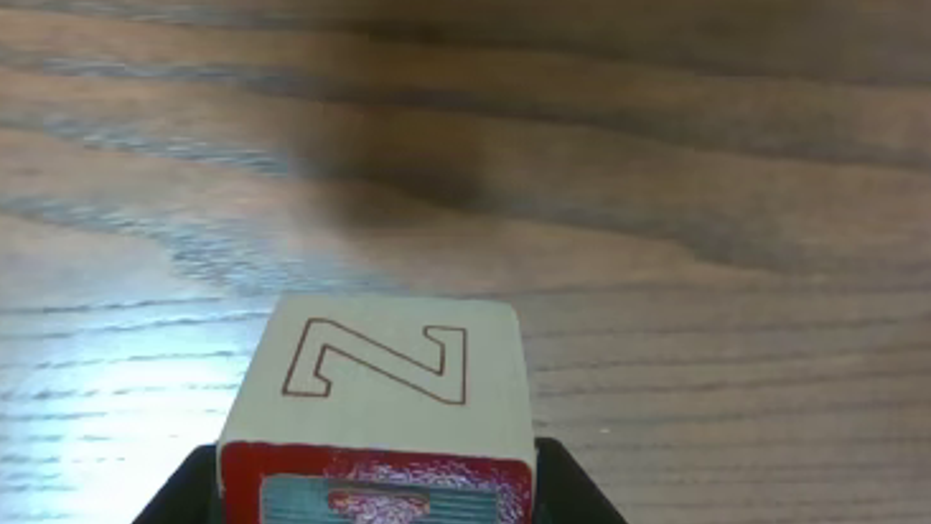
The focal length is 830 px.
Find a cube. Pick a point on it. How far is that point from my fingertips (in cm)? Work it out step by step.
Where the fingertips would meet: pixel (359, 508), depth: about 9.5 cm
Cube: pixel (377, 459), depth: about 7.5 cm
Forward = object depth - fingertip depth = 7.5 - 9.5 = -2.0 cm
Right of the fingertips: about 0.2 cm
Down from the fingertips: about -1.2 cm
Straight-line distance = sqrt(forward^2 + right^2 + down^2) = sqrt((-2.0)^2 + 0.2^2 + (-1.2)^2) = 2.3 cm
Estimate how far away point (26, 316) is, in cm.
15.0
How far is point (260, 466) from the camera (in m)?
0.077
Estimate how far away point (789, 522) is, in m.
0.156
